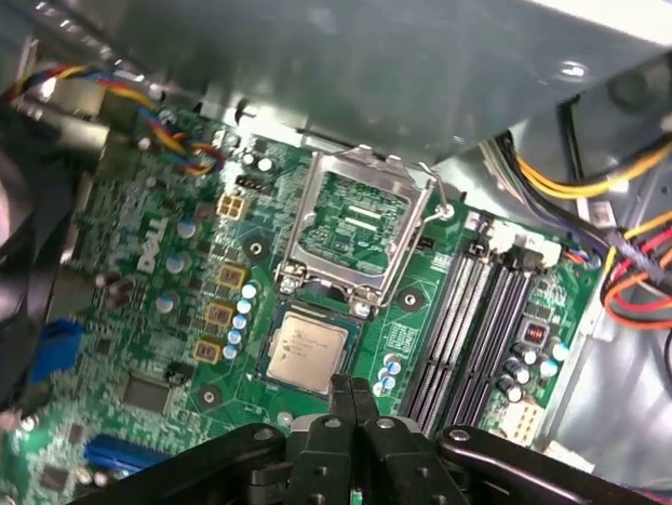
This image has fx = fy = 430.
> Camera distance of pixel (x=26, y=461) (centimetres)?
20.6 cm
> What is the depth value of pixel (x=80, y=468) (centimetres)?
19.7 cm
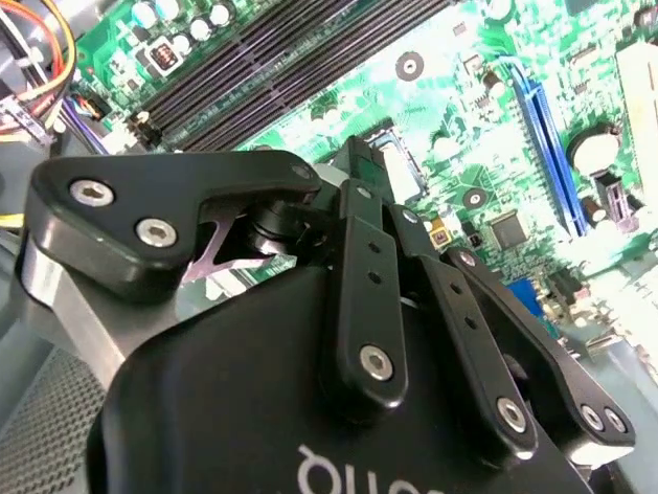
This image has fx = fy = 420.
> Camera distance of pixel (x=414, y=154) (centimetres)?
19.5 cm
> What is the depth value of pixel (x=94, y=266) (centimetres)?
7.0 cm
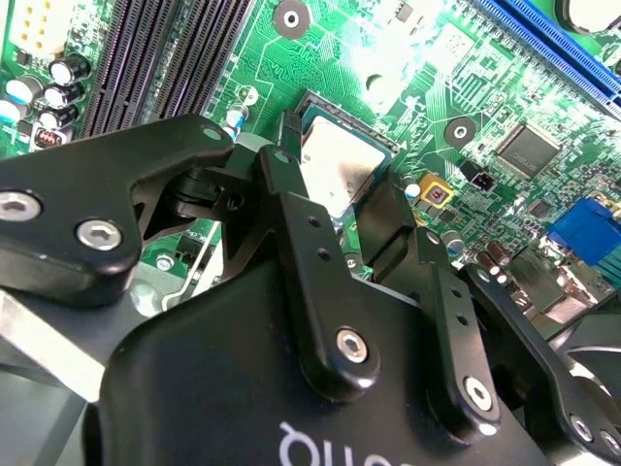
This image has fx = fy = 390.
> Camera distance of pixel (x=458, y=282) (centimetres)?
10.6 cm
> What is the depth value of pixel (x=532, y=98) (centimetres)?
14.1 cm
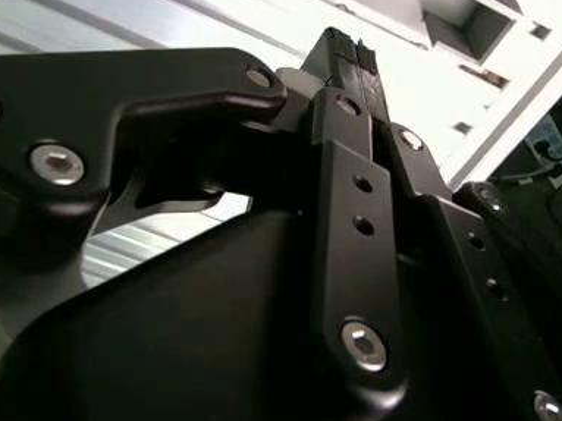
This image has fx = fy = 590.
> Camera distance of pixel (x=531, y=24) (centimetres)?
34.2 cm
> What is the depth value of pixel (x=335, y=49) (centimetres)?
16.1 cm
